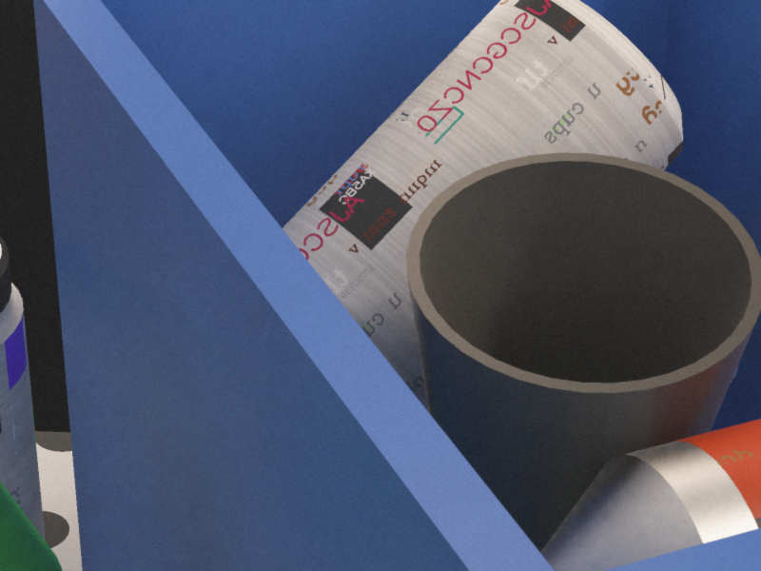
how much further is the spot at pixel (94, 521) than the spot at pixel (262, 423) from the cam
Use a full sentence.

The distance from the camera to the spot at pixel (94, 521) exceeds that to the spot at pixel (262, 423) by 185 mm.

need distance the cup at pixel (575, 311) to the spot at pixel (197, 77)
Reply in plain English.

Straight-line distance, the cup at pixel (575, 311) to the spot at pixel (197, 77): 135 mm.

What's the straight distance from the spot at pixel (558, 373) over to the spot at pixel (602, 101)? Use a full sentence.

A string stretched from the spot at pixel (558, 373) to the spot at pixel (602, 101) would measure 69 mm.

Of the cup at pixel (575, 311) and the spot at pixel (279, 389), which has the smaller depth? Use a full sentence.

Measured from the camera, the closer of the cup at pixel (575, 311) and the spot at pixel (279, 389) is the spot at pixel (279, 389).

